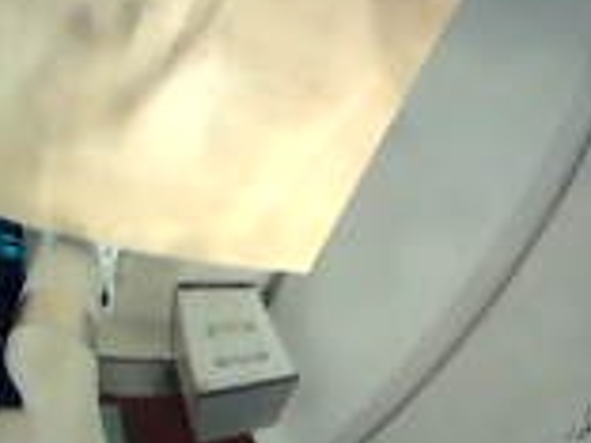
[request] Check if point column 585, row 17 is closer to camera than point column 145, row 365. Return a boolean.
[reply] True
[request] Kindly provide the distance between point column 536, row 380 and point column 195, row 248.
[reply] About 0.738 metres
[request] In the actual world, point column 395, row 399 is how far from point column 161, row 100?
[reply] About 0.936 metres
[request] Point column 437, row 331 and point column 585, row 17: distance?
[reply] About 0.986 metres
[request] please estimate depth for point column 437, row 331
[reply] About 0.690 metres
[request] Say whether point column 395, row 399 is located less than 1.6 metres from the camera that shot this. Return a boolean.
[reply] True
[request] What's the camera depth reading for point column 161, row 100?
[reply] About 0.258 metres
